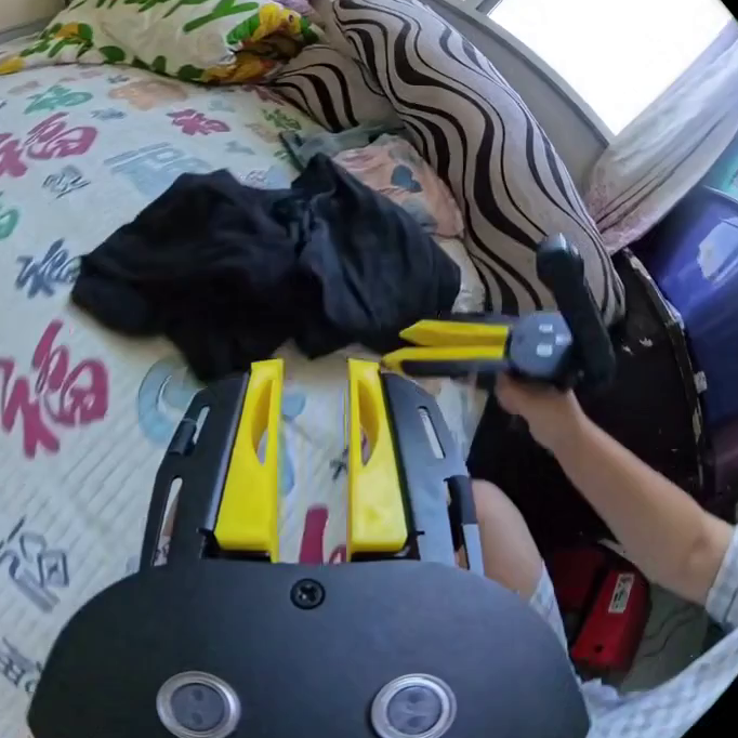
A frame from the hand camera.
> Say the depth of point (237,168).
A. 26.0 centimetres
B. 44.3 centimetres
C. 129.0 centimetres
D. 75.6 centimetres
B
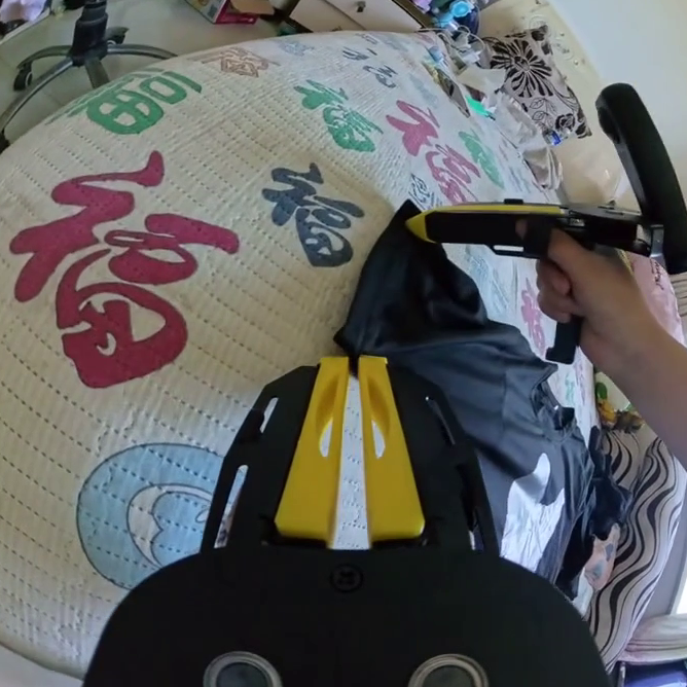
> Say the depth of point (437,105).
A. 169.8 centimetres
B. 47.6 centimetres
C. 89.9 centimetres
B
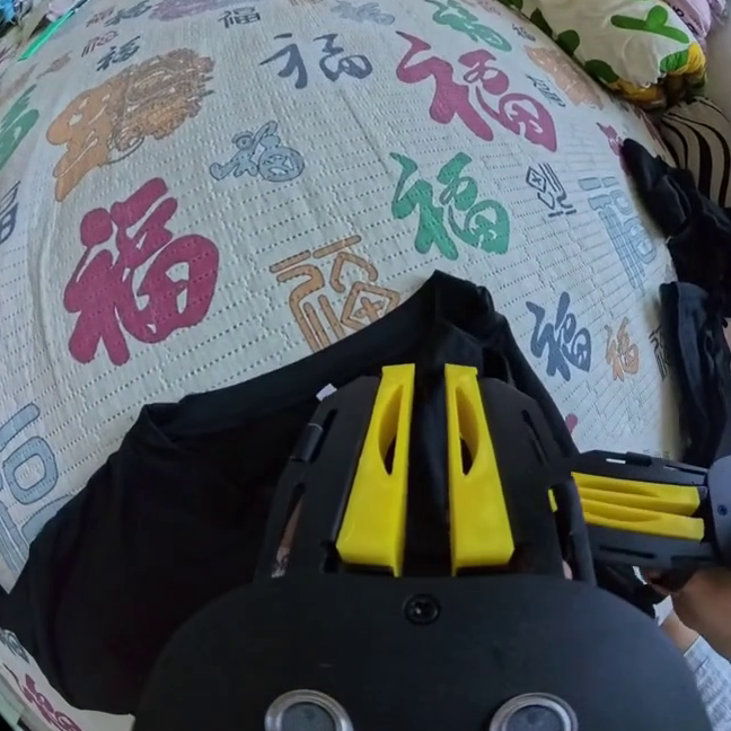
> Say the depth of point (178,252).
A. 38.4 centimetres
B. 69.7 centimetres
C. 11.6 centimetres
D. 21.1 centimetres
D
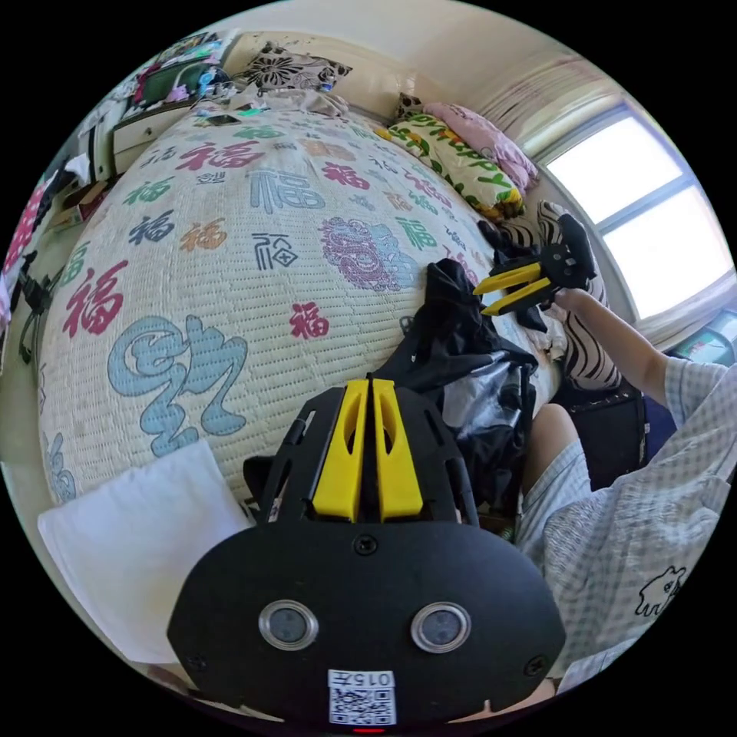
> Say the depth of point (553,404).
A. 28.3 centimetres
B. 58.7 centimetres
B
